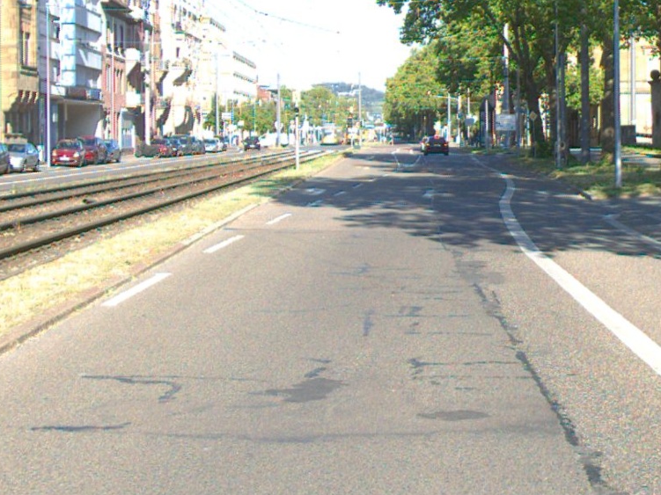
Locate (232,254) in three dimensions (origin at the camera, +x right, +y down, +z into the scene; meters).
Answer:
(-1.26, 0.08, 18.70)

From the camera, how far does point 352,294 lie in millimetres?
14236

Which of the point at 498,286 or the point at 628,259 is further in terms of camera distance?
the point at 628,259

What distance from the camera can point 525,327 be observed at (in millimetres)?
11640

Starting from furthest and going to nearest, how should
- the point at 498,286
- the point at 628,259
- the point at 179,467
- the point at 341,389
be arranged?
the point at 628,259 → the point at 498,286 → the point at 341,389 → the point at 179,467

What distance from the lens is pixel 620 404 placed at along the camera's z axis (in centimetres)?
827

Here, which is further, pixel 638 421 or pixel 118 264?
pixel 118 264

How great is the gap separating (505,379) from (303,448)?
2.37 meters

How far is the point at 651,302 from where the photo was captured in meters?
13.5

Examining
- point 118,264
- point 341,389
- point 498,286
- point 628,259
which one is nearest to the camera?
point 341,389

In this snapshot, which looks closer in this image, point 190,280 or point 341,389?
point 341,389

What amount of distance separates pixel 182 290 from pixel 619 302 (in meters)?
4.31

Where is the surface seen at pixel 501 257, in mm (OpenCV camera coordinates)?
(2243, 126, 18579)

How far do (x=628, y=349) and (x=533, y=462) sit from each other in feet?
12.6

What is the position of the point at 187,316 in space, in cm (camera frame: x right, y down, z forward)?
(-121, 55, 1233)

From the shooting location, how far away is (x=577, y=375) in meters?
9.32

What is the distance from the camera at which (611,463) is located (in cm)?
682

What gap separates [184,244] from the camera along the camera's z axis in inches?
769

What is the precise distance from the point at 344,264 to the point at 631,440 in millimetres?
10473

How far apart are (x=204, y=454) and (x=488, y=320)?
5394 mm

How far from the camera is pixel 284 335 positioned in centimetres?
1121

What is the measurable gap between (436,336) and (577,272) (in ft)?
19.0

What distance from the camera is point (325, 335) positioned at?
1127 cm
